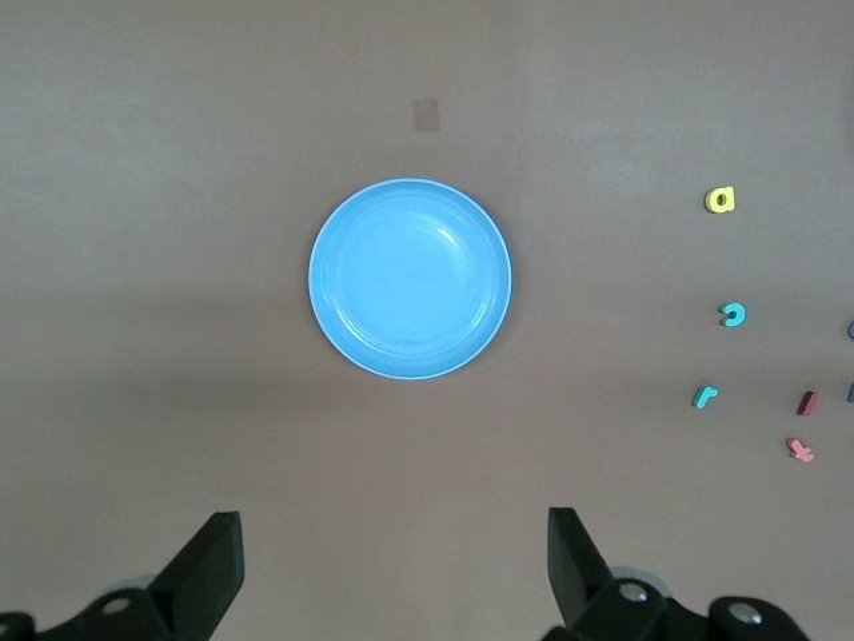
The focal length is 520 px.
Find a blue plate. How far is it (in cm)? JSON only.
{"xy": [410, 261], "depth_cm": 52.3}
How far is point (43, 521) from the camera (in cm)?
57.0
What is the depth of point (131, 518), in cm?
57.3
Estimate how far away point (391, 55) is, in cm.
48.4
